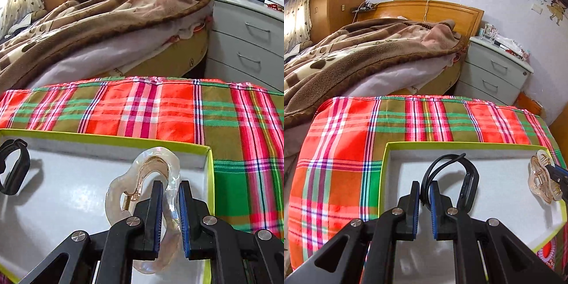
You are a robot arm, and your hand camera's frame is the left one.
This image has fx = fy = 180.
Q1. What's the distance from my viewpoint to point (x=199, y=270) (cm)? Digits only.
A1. 10.6

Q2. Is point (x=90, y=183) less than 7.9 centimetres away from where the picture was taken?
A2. No

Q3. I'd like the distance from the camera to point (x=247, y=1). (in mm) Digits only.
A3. 411

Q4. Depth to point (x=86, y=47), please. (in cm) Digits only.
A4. 41.4

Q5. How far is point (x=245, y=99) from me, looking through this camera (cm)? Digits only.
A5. 20.5

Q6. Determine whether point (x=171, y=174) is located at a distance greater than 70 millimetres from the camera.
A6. Yes

